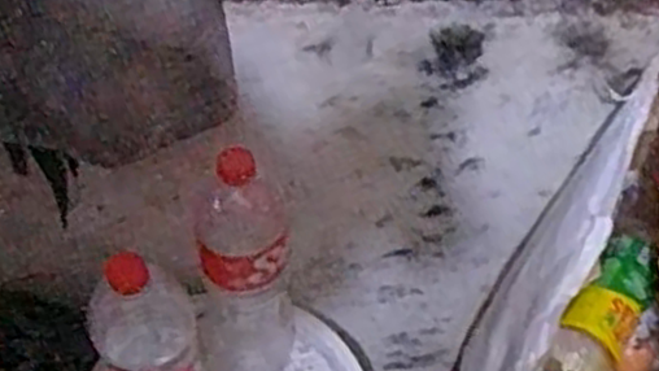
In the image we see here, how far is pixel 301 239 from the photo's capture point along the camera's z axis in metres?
1.00

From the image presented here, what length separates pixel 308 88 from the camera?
2.682 feet

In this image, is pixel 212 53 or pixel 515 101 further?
pixel 515 101

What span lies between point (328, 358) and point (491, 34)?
0.41 meters

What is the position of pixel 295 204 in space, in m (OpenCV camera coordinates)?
(-0.035, 0.019, 0.953)

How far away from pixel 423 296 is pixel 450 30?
41.7cm

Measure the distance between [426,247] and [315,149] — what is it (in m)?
0.20

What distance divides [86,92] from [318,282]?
0.40 meters

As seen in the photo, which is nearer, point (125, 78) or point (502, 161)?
point (125, 78)

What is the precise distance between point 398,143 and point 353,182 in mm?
70

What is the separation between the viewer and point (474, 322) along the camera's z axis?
1.15m

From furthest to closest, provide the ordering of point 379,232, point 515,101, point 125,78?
point 379,232, point 515,101, point 125,78

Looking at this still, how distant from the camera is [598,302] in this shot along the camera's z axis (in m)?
0.75

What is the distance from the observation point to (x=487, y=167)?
91.9cm

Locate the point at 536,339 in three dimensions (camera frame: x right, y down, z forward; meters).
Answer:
(0.153, 0.114, 0.711)

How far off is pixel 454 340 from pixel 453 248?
0.21 m

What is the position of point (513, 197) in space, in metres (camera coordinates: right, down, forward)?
(0.180, 0.013, 0.954)

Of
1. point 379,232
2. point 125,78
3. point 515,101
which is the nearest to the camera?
point 125,78

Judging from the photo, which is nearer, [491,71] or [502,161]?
[491,71]

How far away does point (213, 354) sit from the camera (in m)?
0.99

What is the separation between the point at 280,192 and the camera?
0.94 m

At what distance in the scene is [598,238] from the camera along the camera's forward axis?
2.387ft

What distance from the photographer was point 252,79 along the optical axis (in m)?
0.81
